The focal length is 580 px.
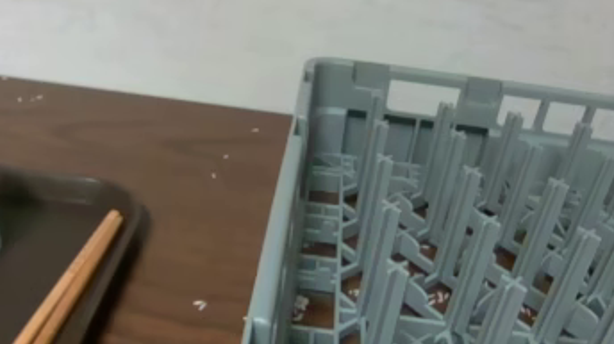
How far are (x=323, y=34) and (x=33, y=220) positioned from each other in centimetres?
31.8

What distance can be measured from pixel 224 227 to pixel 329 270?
0.093m

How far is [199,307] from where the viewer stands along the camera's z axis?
1.136ft

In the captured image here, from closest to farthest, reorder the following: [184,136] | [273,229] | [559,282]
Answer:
[273,229] < [559,282] < [184,136]

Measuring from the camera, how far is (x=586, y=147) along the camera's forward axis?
434mm

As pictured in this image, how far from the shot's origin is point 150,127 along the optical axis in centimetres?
55.0

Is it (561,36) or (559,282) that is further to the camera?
(561,36)

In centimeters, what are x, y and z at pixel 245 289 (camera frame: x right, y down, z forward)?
(-3.9, 7.5, 36.5)

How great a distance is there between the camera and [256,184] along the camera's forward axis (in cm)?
48.2

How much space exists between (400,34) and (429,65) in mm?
42

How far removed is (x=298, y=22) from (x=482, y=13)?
17.5 cm

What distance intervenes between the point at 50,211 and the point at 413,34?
0.362 metres

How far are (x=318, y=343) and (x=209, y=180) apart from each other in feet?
0.667

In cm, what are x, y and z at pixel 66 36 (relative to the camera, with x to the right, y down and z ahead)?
(-24.3, -13.7, 59.2)

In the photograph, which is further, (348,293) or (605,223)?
(605,223)

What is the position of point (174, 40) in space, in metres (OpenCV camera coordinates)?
(-0.133, -0.132, 0.586)

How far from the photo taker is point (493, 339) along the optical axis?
266 millimetres

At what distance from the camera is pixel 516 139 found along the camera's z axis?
1.516 ft

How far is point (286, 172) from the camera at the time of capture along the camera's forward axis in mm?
298

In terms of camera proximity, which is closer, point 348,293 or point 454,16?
point 348,293

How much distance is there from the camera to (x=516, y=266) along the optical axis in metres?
0.383

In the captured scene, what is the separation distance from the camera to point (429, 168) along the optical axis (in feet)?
1.565

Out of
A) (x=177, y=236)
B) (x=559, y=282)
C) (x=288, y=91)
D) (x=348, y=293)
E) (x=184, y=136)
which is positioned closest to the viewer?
(x=559, y=282)
